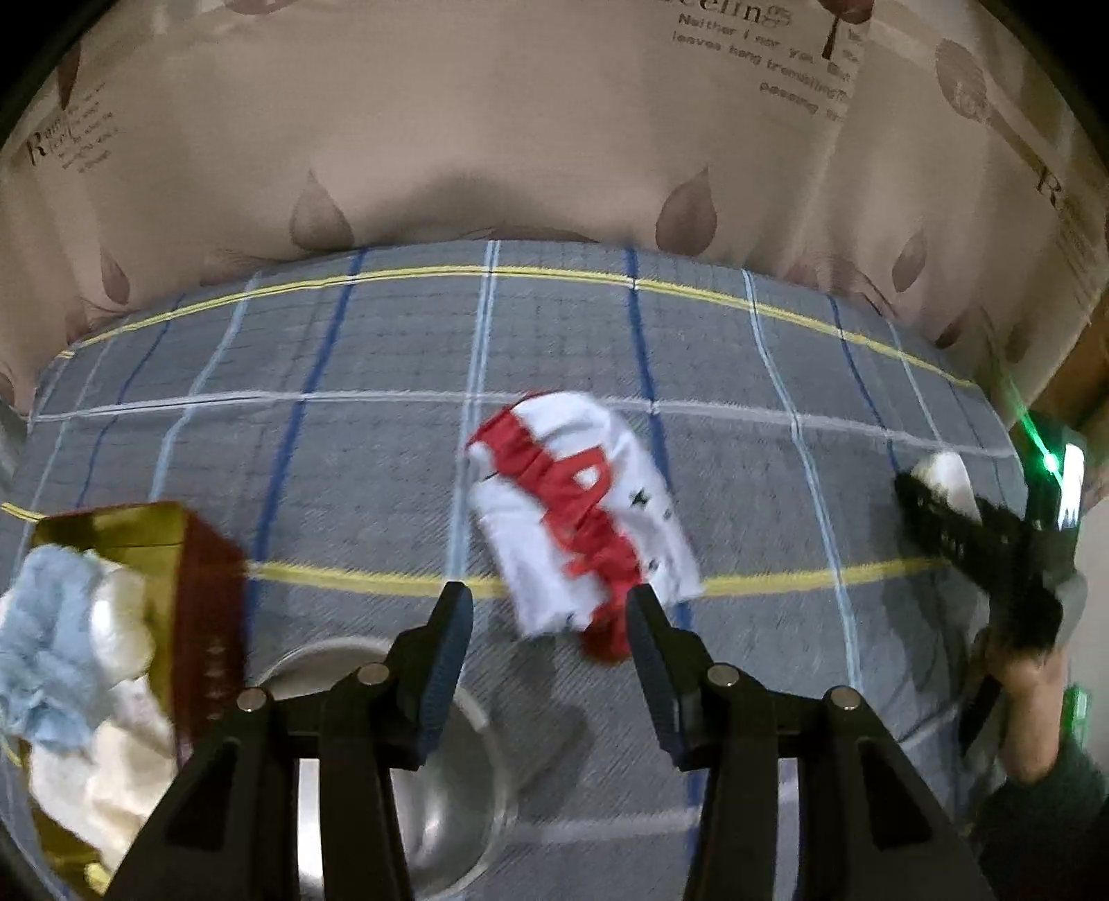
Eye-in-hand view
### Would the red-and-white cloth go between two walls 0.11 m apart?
Yes.

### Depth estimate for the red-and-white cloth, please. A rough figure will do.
0.18 m from the camera.

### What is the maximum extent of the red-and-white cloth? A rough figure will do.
Maybe 0.11 m.

